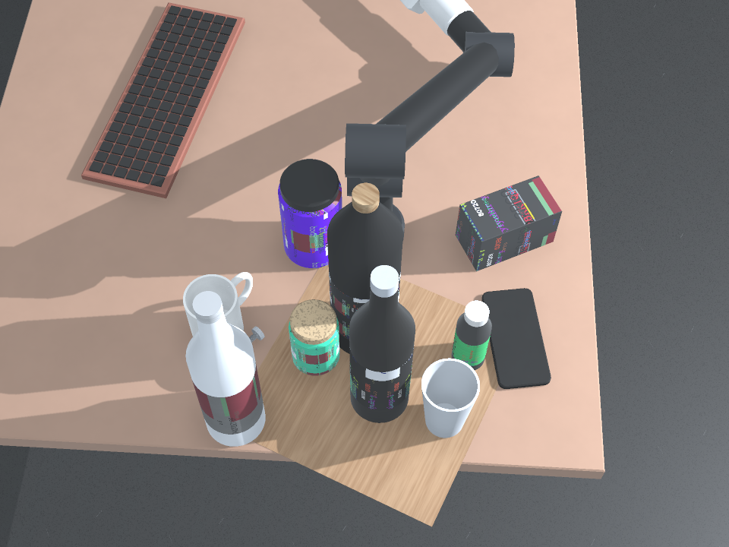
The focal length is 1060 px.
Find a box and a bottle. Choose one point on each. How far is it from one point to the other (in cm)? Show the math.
Box: at (507, 222), depth ≈ 141.7 cm
Bottle: at (225, 374), depth ≈ 116.8 cm
Gap in the image plane ≈ 39.0 cm
Depth gap = 141.7 − 116.8 = 24.9 cm
Straight-line distance = √(gap in the image plane² + depth gap²) = √(39.0² + 24.9²) = 46.3 cm
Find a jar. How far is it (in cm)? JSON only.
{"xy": [308, 210], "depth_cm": 134.5}
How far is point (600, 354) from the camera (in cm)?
230.4
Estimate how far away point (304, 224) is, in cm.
136.9
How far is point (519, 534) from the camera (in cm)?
209.8
